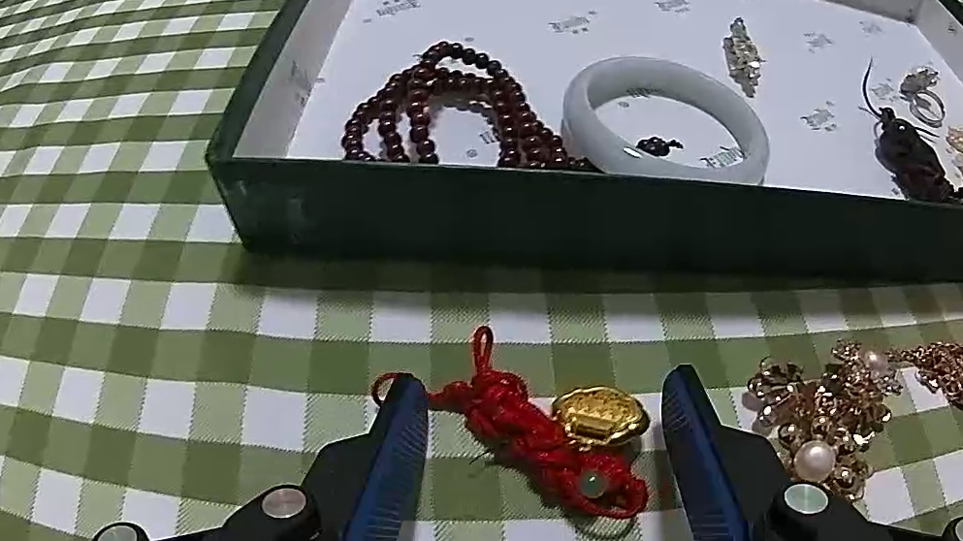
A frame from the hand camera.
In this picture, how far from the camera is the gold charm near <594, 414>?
It's 12.4 cm away.
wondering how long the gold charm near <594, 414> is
My estimate is 2.0 cm.
